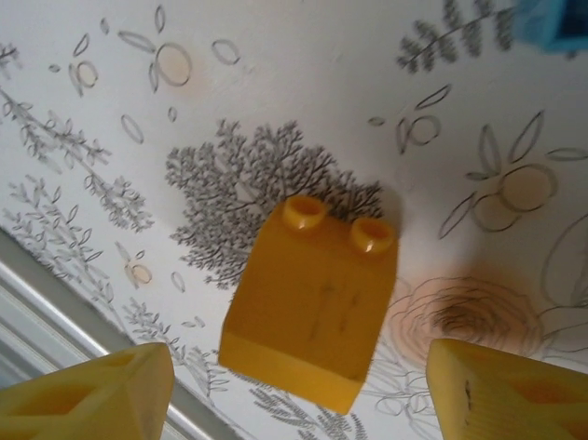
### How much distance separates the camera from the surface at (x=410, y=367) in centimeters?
11.0 cm

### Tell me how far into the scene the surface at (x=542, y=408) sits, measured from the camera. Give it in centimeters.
5.9 cm

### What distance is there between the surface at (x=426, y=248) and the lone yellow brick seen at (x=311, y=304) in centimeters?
3.3 cm

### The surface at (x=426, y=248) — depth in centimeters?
8.9 cm

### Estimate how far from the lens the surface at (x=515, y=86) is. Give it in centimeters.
6.7 cm

